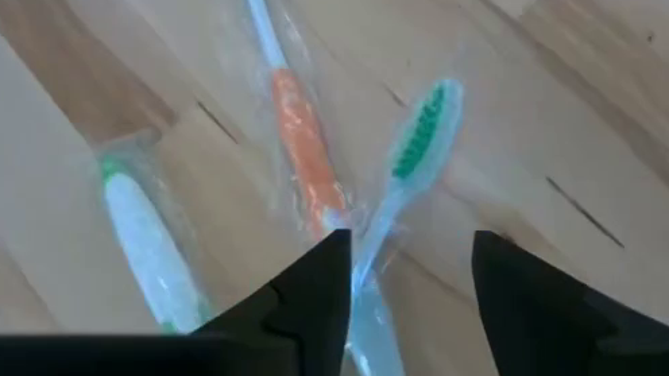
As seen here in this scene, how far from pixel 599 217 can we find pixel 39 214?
0.605 feet

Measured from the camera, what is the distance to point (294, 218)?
0.141 meters

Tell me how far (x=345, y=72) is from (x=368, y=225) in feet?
0.168

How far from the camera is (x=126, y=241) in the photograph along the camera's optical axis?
15.2cm

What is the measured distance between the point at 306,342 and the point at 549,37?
119mm

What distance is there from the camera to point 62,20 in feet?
0.569

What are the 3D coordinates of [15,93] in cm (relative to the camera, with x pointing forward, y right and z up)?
(17.3, -12.0, 3.6)

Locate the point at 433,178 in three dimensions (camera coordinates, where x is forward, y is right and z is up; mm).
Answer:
(132, 31, 3)

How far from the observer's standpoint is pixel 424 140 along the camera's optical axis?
13.4cm

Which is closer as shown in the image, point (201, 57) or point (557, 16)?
point (557, 16)

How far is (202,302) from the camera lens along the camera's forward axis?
14.3cm

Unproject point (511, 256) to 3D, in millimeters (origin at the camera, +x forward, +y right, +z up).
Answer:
(86, 36, -14)

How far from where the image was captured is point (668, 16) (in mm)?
122

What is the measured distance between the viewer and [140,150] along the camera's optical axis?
157 millimetres

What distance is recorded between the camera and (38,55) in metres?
0.174

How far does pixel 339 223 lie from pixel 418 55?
0.059 metres

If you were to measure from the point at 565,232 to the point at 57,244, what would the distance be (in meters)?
0.166

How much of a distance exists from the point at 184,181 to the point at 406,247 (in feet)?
0.254

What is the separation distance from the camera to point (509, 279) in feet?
0.265

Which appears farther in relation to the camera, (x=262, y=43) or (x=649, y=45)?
(x=262, y=43)
